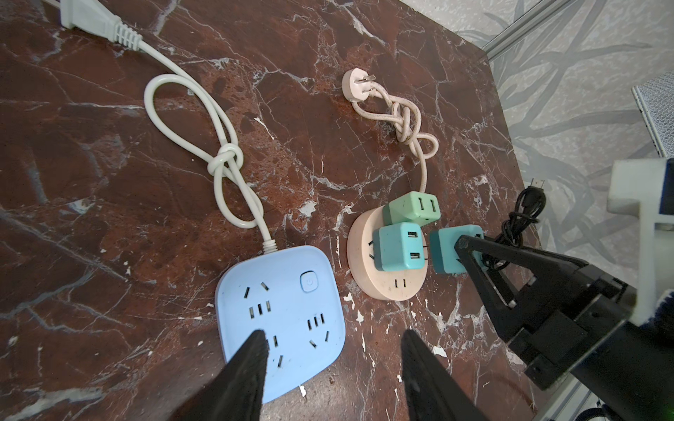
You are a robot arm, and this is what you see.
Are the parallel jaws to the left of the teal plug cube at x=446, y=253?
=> Yes.
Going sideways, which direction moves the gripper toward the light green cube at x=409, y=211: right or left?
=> Right.
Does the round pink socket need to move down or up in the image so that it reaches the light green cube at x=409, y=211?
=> Up.
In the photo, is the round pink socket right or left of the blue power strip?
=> Right.
